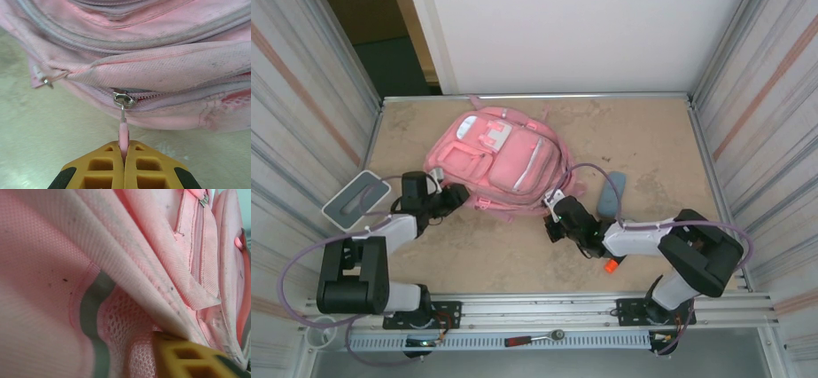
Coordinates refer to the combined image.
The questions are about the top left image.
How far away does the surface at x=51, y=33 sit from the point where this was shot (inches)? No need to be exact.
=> That's 3in.
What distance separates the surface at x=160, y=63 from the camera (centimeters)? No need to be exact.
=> Depth: 7cm.
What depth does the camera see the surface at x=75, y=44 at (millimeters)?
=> About 89mm.
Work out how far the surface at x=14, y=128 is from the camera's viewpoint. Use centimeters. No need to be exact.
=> Around 14cm.
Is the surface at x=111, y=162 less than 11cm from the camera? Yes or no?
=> Yes.
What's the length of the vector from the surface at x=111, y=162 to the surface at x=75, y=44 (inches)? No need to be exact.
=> About 3in.
